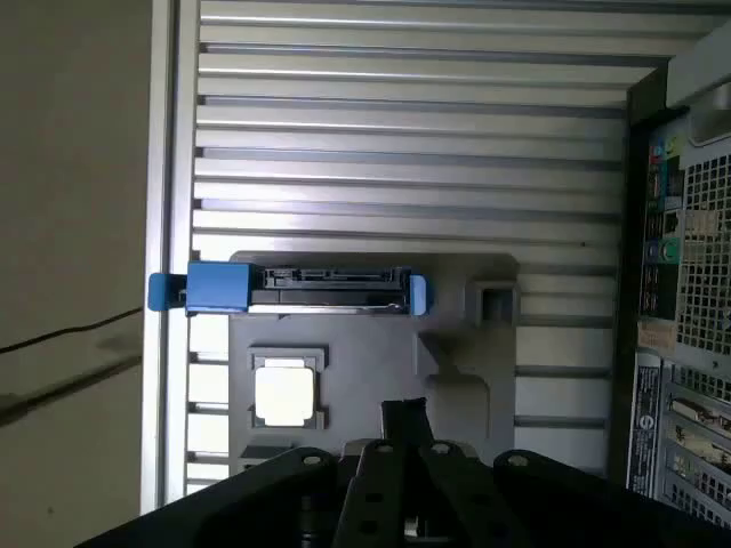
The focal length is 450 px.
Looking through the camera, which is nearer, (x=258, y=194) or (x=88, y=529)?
(x=258, y=194)

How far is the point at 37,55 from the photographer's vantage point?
1.19m

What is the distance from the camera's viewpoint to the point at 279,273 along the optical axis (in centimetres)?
19.2

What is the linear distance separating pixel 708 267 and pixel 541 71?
0.18 meters

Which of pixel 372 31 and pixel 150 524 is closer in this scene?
pixel 150 524

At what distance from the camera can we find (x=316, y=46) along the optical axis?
0.34m

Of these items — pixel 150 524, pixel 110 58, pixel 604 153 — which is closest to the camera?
pixel 150 524

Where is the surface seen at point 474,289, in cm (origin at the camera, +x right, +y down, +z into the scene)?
(7.2, 0.6, 30.0)

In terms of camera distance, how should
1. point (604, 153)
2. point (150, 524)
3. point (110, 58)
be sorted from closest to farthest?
1. point (150, 524)
2. point (604, 153)
3. point (110, 58)

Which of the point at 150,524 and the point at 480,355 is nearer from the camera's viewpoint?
the point at 150,524

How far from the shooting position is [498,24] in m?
0.33

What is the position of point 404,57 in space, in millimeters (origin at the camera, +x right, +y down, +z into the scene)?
(30, -166, 335)

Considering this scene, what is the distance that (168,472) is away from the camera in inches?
13.76

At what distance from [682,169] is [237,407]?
0.34 metres

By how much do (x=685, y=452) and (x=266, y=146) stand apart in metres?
0.35

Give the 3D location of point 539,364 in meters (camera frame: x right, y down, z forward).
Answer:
(0.131, 0.063, 0.339)

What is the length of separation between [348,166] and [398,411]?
22.5 centimetres

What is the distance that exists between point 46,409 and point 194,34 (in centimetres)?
124.4

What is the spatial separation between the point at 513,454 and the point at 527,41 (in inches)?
12.69

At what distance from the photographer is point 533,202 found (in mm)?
336

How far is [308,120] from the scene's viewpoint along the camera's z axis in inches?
13.31

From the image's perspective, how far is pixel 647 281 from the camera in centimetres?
31.0

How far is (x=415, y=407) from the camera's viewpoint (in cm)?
16.0
